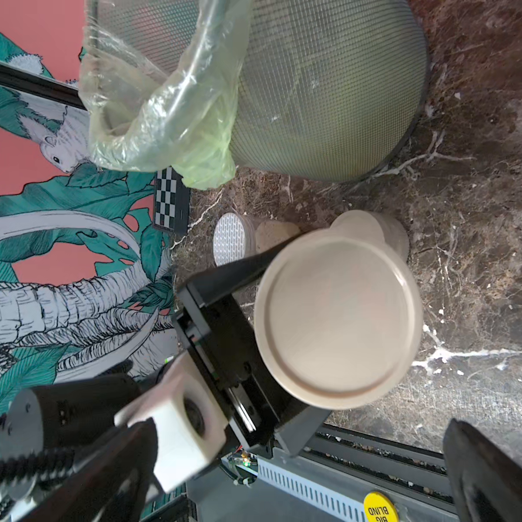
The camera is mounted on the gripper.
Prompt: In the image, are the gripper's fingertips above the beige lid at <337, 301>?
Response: no

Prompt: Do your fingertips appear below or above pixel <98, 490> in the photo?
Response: above

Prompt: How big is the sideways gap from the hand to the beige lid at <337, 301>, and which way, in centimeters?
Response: right 1.8 cm

